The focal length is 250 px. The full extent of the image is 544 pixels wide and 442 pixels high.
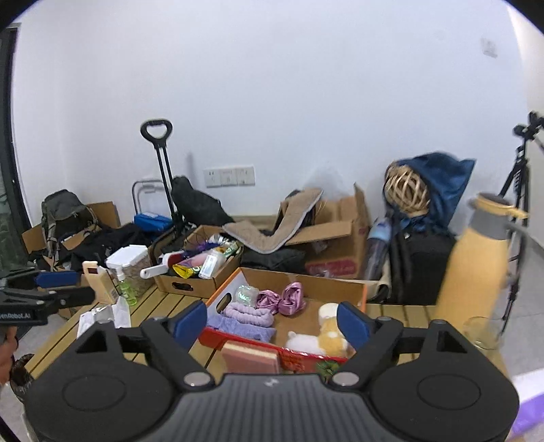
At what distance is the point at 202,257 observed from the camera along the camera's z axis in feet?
2.350

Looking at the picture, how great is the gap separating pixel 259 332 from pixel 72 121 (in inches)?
70.03

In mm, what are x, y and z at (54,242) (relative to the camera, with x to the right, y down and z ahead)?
(-1246, -18, 1048)

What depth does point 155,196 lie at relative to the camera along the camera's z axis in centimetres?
126.0

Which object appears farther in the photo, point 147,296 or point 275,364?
point 147,296

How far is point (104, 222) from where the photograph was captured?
1.395m

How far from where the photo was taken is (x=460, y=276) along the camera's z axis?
14.48 inches

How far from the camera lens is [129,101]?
103.2 cm

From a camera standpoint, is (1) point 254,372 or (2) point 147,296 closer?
(1) point 254,372

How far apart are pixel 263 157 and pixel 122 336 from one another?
105.0 centimetres

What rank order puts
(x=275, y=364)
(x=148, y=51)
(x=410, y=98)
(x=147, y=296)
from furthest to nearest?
1. (x=148, y=51)
2. (x=410, y=98)
3. (x=147, y=296)
4. (x=275, y=364)

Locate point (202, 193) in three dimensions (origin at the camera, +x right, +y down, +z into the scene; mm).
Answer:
(-291, -216, 1001)

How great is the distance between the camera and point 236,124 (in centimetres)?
100.2

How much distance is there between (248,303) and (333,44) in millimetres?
998

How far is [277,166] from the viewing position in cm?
104.7

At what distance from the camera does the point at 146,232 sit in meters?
1.153

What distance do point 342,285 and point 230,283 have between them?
26.4 centimetres

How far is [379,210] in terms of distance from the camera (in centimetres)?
101.6

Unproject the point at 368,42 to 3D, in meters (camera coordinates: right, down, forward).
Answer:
(0.378, -0.809, 0.708)

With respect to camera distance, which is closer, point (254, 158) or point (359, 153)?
point (359, 153)

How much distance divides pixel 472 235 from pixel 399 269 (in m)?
0.230

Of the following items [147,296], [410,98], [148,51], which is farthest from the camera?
[148,51]

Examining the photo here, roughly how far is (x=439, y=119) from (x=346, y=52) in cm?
46.1
